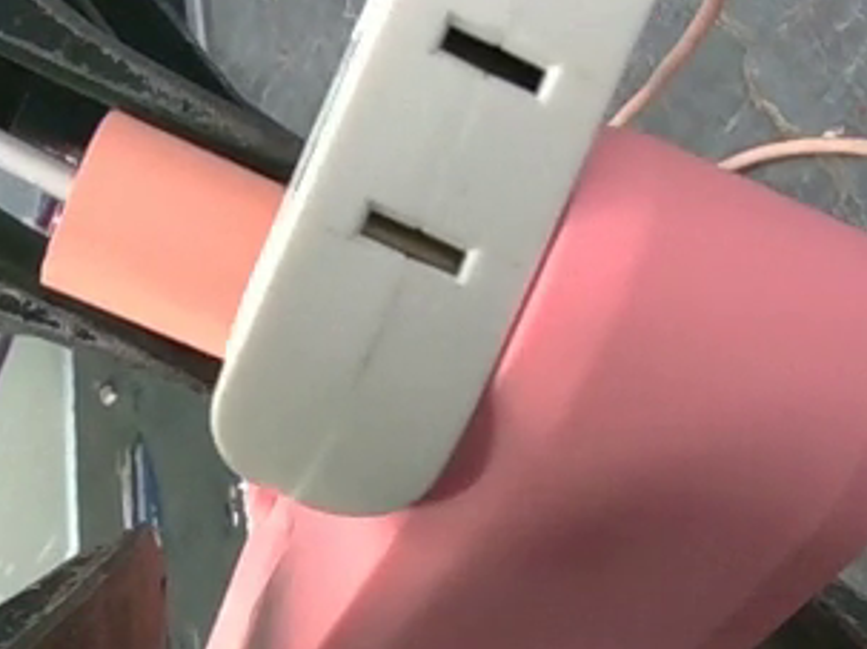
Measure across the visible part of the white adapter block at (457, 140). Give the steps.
Physical size ~ 1.6 cm
Edge pixels: (332, 87), (571, 190)
Size in the image = sqrt((571 - 332)**2 + (190 - 87)**2) = 260 px
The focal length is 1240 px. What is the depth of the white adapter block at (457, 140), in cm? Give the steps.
Distance = focal length * physical size / size in the image = 1240 * 1.6 / 260 = 7.6 cm
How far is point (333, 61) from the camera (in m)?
0.41
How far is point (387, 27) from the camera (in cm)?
7.6
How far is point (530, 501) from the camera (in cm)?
8.6
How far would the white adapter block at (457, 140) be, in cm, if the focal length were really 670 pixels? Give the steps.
Distance = focal length * physical size / size in the image = 670 * 1.6 / 260 = 4.1 cm
